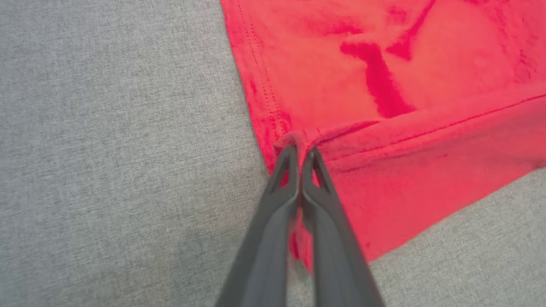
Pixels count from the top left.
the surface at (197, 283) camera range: 133 millimeters
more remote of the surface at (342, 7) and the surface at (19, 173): the surface at (342, 7)
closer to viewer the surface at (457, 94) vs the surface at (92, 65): the surface at (92, 65)
